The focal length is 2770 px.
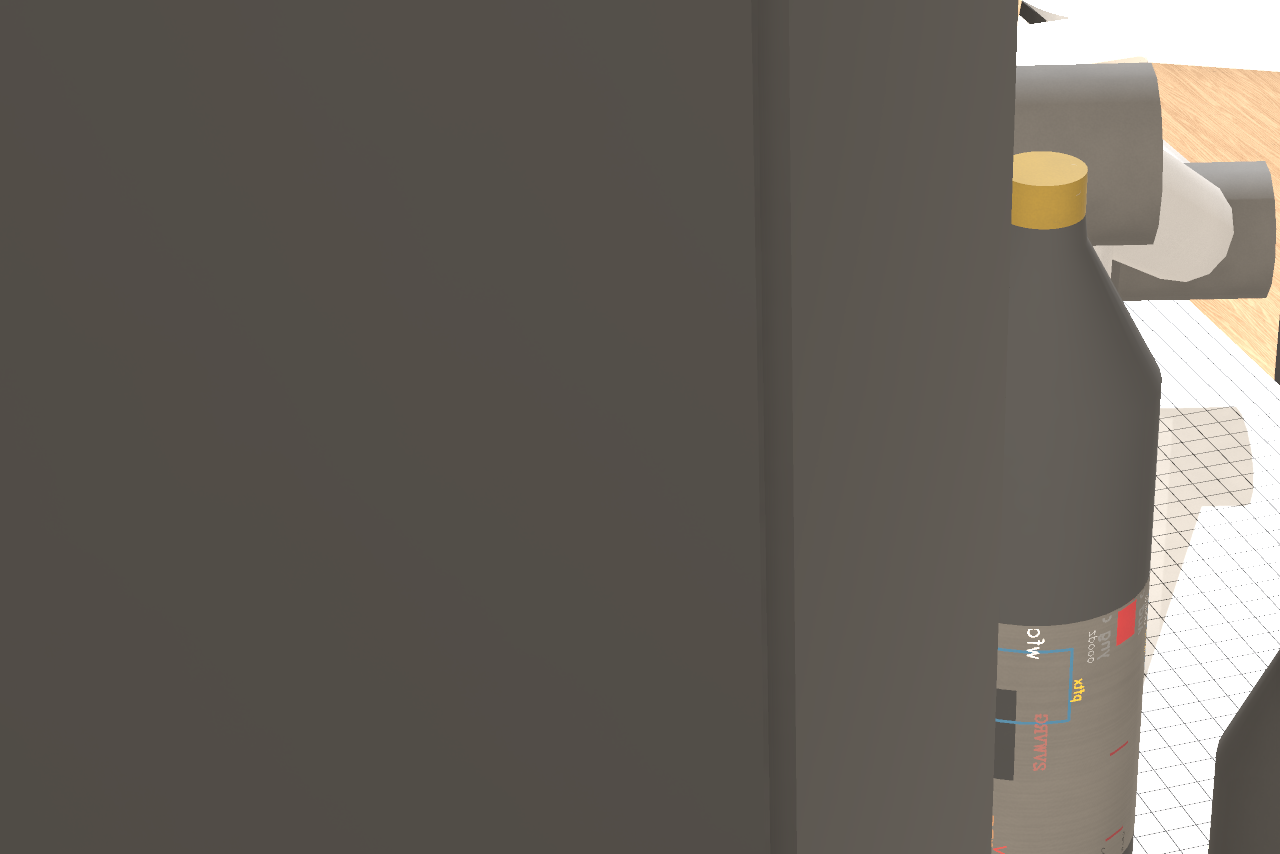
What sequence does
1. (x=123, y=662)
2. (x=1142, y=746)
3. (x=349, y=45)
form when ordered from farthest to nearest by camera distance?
(x=1142, y=746)
(x=123, y=662)
(x=349, y=45)

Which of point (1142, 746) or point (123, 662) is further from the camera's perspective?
point (1142, 746)

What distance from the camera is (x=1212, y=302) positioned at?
3.576m

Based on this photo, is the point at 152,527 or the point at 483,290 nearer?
the point at 483,290

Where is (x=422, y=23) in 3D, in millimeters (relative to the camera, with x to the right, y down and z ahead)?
(-53, -98, 675)

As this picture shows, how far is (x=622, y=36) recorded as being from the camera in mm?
651

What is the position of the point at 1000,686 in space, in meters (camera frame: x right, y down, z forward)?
(0.129, 0.093, 0.993)

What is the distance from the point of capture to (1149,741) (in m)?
1.181

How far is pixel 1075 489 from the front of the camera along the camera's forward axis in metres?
0.953

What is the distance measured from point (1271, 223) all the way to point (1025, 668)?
478 mm

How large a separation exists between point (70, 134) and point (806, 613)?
23.4 cm

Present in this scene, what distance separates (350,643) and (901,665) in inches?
6.24

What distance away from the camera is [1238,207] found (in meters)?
1.391

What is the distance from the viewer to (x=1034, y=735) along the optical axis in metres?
1.001

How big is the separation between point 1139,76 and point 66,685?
1.547 ft

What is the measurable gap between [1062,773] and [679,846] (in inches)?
11.36

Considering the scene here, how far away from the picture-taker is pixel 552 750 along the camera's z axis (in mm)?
764

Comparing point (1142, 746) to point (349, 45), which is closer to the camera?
point (349, 45)

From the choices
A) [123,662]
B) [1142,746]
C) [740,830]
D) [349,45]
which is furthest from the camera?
[1142,746]

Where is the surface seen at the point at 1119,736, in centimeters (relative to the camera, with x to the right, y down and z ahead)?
(17.6, 11.3, 101.7)

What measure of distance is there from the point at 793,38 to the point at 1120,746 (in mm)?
456

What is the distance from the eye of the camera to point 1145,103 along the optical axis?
1.045 meters

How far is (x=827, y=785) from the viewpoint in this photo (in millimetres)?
759
